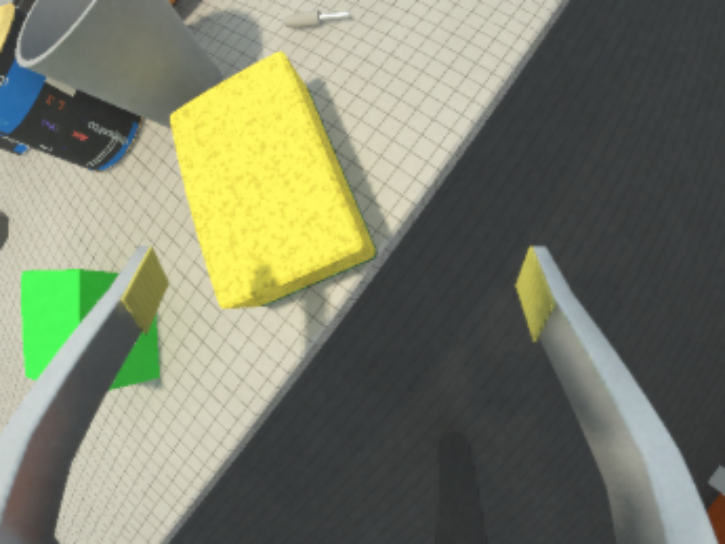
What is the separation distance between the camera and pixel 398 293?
1.041 metres

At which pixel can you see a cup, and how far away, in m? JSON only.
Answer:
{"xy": [116, 36], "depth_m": 0.115}

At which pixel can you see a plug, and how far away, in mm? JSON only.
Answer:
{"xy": [312, 17], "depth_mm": 187}

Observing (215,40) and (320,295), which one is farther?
(215,40)

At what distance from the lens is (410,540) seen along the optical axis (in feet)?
3.265

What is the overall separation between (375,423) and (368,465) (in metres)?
0.136

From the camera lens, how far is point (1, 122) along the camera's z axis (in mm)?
126

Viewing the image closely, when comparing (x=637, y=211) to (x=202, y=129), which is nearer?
(x=202, y=129)

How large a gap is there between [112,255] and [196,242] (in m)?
0.070

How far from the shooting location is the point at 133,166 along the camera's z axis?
216mm

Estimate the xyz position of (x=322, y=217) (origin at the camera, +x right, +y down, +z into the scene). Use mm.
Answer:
(-15, -21, 146)

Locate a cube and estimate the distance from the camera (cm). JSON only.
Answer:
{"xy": [64, 309], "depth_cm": 14.9}

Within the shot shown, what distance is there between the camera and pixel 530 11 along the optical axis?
0.567 feet

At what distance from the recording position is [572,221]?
0.958 meters

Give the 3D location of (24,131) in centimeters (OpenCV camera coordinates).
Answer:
(-18.1, -7.0, 14.2)

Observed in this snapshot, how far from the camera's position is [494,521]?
37.49 inches

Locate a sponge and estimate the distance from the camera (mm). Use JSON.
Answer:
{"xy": [267, 187], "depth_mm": 151}

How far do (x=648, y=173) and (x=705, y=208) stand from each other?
9.53 inches

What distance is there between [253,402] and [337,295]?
0.241 ft

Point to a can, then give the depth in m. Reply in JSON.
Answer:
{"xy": [34, 101], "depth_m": 0.134}

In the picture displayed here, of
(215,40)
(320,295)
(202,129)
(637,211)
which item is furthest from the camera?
(637,211)

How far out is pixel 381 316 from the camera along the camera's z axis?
1.047 meters
